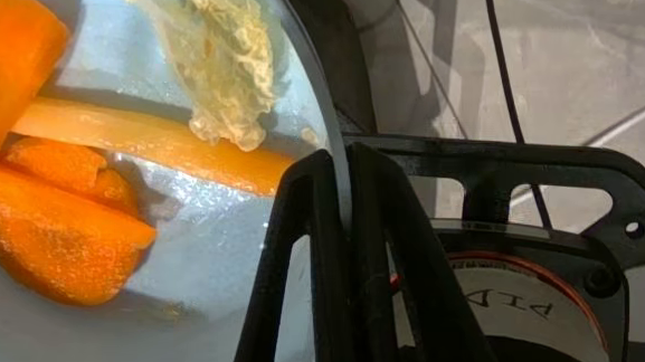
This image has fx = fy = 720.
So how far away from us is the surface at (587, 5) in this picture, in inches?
Around 27.2 inches.
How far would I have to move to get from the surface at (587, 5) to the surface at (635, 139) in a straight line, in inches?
Around 6.7 inches.
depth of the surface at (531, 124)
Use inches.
Around 30.8 inches.
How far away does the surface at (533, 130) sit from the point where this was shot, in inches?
Around 31.0 inches.
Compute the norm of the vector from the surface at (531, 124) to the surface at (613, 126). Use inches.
Around 3.2 inches.
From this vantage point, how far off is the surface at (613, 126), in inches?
Around 30.4 inches.
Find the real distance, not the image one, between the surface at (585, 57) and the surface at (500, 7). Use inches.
Around 4.0 inches.
